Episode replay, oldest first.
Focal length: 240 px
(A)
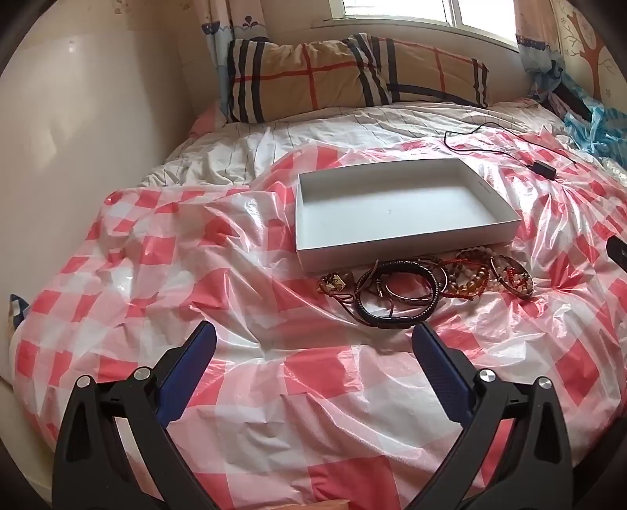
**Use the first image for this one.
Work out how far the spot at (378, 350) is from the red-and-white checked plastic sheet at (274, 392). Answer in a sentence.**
The distance is about 9.0 centimeters.

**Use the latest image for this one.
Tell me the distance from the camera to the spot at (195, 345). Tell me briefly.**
8.8 centimeters or so.

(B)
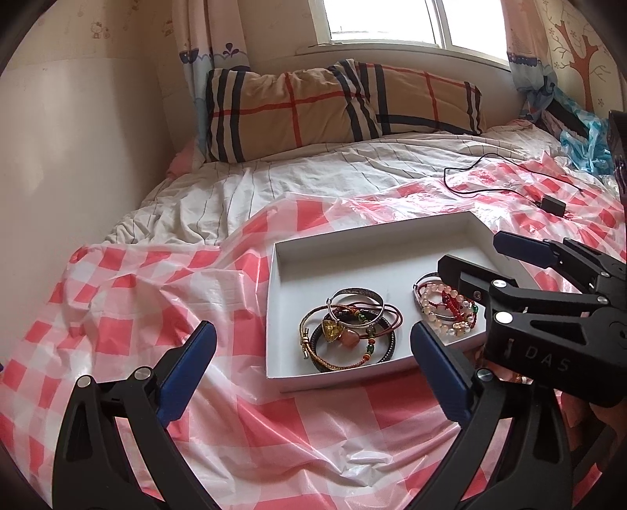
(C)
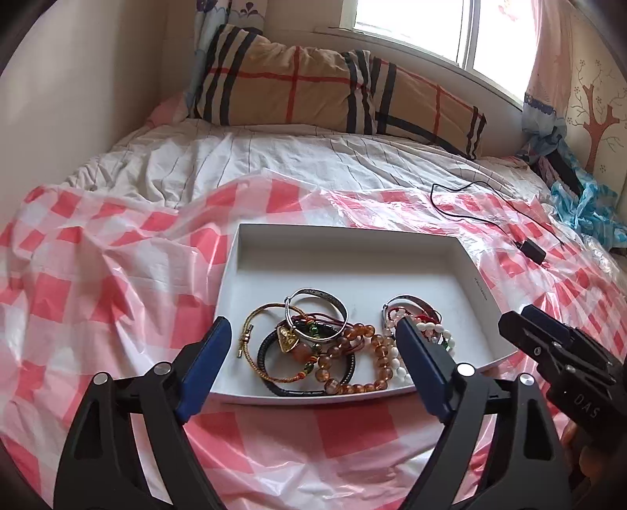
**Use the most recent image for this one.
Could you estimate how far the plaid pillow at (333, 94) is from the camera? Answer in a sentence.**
It's roughly 66.7 centimeters from the lens.

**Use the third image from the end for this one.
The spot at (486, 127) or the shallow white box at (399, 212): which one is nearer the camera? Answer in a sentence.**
Pretty sure it's the shallow white box at (399, 212).

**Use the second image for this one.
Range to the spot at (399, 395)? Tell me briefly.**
Roughly 16.3 centimeters from the viewpoint.

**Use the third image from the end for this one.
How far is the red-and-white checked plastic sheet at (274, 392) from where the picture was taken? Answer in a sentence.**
The camera is 14.9 centimeters from the red-and-white checked plastic sheet at (274, 392).

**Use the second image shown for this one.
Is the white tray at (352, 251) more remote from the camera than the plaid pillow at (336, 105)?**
no

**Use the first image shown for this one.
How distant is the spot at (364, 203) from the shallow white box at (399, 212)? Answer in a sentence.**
That's roughly 5.5 centimeters.

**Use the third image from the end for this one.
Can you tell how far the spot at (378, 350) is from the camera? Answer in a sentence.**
It's roughly 18.3 centimeters from the lens.

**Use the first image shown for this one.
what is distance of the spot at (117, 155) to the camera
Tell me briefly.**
Approximately 53.4 centimeters.

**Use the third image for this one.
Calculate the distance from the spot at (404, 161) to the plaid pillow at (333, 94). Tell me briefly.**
~32.3 centimeters

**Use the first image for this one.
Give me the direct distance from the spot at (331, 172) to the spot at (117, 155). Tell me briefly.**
Straight line: 69.5 centimeters.

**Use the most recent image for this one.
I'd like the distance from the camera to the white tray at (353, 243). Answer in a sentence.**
It's roughly 28.5 centimeters from the lens.

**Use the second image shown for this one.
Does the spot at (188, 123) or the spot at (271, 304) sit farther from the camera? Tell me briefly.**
the spot at (188, 123)

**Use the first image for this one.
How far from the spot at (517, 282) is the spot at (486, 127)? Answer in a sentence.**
I get 66.6 centimeters.

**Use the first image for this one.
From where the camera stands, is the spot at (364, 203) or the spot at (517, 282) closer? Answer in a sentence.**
The spot at (517, 282) is nearer.

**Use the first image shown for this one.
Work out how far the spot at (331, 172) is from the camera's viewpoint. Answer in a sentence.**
It's roughly 37.3 centimeters from the lens.

